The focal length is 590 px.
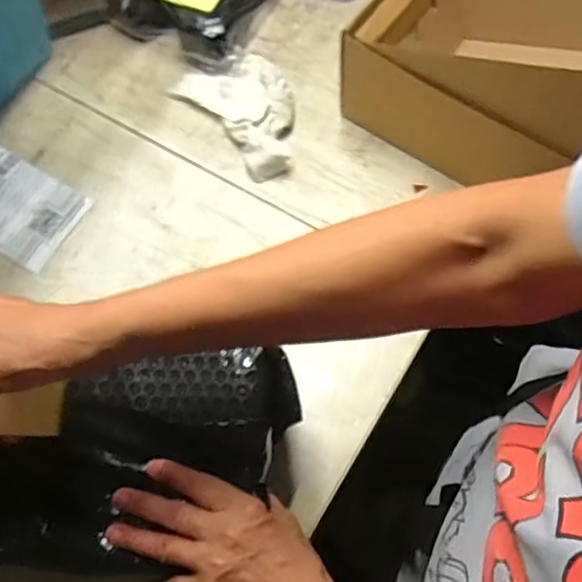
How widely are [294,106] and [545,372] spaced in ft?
1.269

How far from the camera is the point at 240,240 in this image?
2.040 ft

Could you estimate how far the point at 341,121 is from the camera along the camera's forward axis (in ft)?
2.209

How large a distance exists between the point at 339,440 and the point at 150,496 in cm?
20.0

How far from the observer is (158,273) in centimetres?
61.5

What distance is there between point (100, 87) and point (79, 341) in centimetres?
49.0

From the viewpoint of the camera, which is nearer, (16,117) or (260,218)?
(260,218)

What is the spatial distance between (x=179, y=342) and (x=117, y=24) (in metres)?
0.569

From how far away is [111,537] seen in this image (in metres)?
0.395

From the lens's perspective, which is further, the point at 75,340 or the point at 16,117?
the point at 16,117

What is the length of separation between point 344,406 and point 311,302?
270 mm

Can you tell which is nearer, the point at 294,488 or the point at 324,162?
the point at 294,488

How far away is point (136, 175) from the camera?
2.167 feet

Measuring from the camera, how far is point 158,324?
304 millimetres

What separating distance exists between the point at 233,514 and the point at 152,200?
1.242 ft

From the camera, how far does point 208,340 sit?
312 millimetres

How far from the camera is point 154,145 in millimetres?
674

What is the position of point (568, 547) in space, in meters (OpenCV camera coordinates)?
(0.101, 0.094, 0.208)

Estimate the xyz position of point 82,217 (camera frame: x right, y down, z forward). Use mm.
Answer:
(-223, -77, 646)

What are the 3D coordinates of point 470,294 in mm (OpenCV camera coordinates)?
(89, 2, 291)

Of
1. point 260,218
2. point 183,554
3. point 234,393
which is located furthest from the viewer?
point 260,218

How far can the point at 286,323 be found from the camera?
30.6 centimetres

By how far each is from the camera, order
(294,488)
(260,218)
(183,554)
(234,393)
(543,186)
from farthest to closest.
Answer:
(260,218), (294,488), (234,393), (183,554), (543,186)
